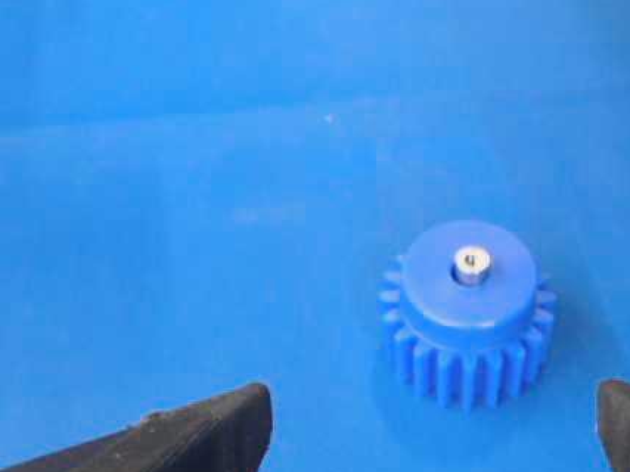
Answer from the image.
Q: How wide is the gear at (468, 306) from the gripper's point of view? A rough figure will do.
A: 6 centimeters.
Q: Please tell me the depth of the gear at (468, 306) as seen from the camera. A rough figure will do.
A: 33 centimeters.
